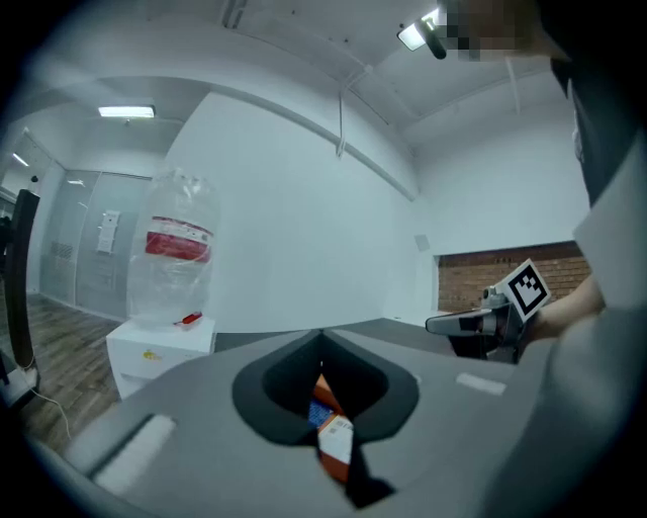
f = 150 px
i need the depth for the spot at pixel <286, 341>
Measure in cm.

Roughly 8.9 cm.

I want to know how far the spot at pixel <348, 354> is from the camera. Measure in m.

Roughly 0.079 m.

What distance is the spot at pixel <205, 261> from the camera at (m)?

The depth is 0.362 m.

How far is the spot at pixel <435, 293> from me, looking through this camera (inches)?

Roughly 56.4 in.

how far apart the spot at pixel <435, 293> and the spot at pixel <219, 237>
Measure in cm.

approx 195.3 cm

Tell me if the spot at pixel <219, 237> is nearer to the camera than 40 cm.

Nope.

